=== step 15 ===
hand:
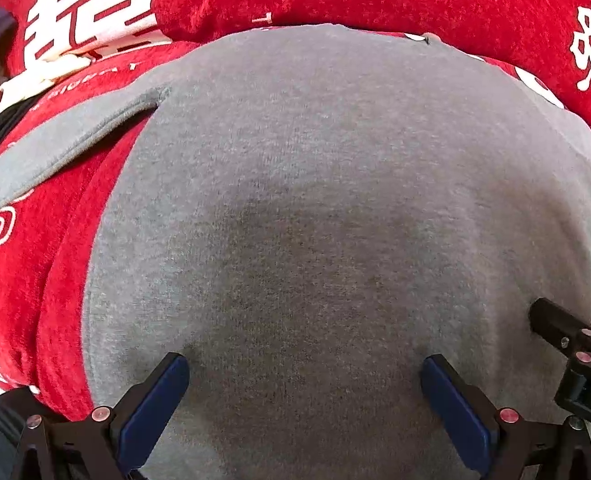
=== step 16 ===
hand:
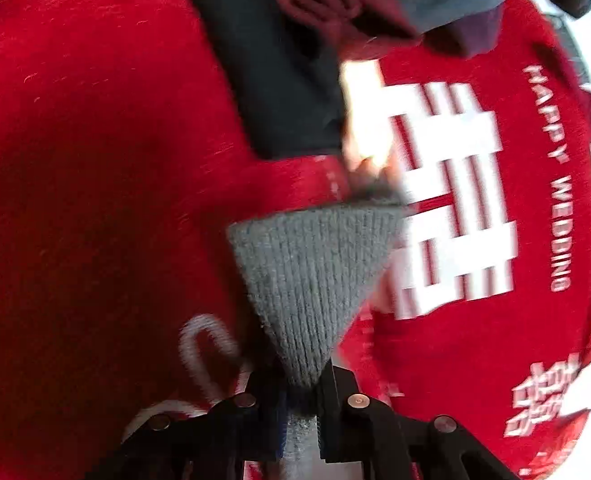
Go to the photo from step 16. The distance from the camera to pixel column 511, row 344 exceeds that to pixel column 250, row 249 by 12.2 inches.
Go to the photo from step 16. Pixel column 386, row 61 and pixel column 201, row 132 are 13.7 inches apart.
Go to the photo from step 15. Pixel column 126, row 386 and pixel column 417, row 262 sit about 6.0 inches from each other.
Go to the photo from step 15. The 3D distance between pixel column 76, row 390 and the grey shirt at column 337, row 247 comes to 7.2 inches.
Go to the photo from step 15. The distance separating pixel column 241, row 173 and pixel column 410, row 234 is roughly 3.5 inches.
